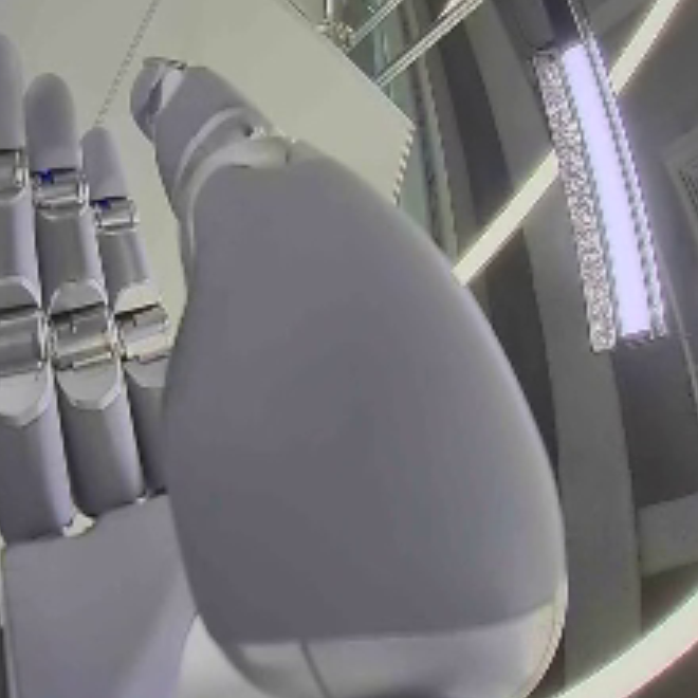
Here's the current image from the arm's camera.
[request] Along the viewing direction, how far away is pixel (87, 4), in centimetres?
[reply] 86.0 cm
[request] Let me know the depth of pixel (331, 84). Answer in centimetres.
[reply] 134.6 cm
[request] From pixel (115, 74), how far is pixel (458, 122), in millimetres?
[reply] 2350 mm
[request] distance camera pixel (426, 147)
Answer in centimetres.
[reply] 275.4 cm
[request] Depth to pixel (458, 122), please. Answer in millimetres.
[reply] 2774 mm
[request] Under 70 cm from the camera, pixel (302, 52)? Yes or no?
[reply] no
